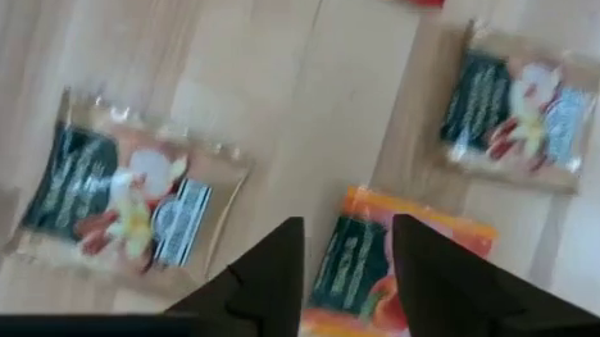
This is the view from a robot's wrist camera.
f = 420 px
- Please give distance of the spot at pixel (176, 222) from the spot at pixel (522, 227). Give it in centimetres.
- around 15.7 centimetres
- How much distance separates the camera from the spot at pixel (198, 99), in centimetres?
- around 16.6 centimetres
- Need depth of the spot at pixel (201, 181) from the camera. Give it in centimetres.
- around 16.7 centimetres
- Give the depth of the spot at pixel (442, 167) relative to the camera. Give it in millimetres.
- around 184 millimetres
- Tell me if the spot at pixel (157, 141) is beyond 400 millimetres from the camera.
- no
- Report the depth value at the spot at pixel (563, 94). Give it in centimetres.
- around 18.7 centimetres
